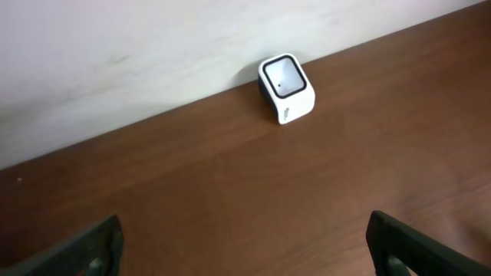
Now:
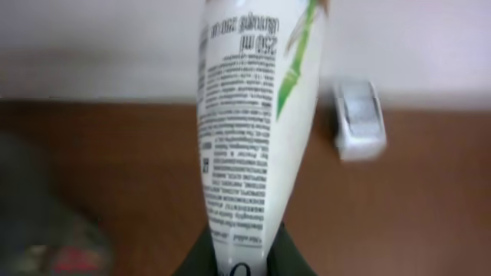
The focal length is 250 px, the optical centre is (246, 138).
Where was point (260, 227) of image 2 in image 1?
moved
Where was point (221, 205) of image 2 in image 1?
moved
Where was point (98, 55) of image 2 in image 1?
[19, 113]
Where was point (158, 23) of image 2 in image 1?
[63, 64]
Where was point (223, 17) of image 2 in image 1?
out of view
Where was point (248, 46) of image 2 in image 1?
out of view
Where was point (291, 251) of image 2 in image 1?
on the gripper
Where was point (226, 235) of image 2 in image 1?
moved
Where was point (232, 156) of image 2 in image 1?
out of view
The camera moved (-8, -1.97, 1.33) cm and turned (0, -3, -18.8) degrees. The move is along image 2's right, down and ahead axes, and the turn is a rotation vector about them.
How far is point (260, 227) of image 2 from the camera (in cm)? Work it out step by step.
Match in image 1: it moved, so can't triangulate
Estimated depth ≈ 6.1 cm
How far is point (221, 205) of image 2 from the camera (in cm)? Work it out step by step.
Match in image 1: it moved, so can't triangulate
Estimated depth ≈ 6.2 cm
